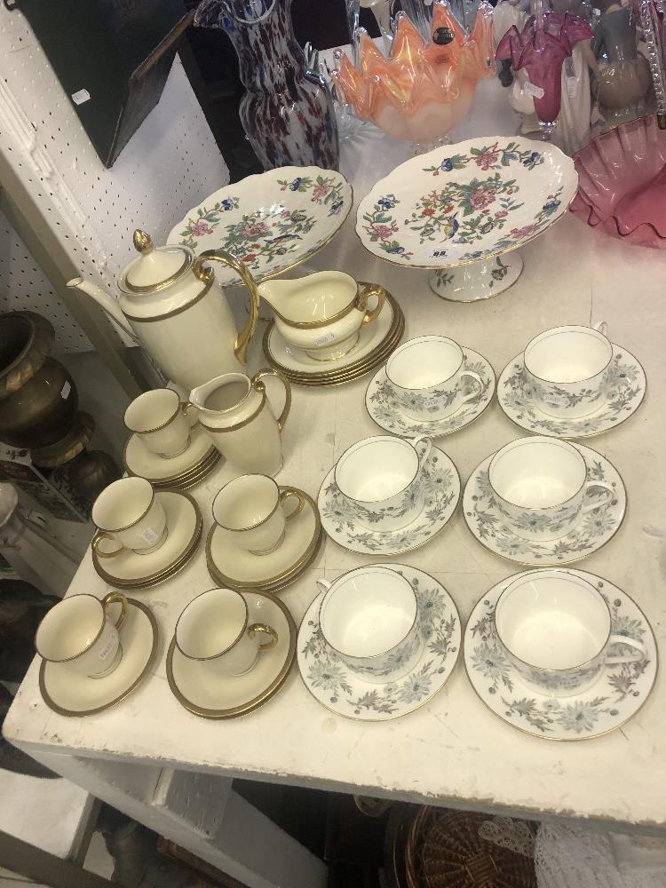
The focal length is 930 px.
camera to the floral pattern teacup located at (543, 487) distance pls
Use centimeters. 78.1 centimeters
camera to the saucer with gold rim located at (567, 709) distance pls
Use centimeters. 65.4 centimeters
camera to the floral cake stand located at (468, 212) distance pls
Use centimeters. 97.4 centimeters
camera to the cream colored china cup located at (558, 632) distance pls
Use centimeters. 69.8 centimeters
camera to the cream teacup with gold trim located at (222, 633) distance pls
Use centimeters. 76.3 centimeters
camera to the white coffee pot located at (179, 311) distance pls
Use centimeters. 84.1 centimeters
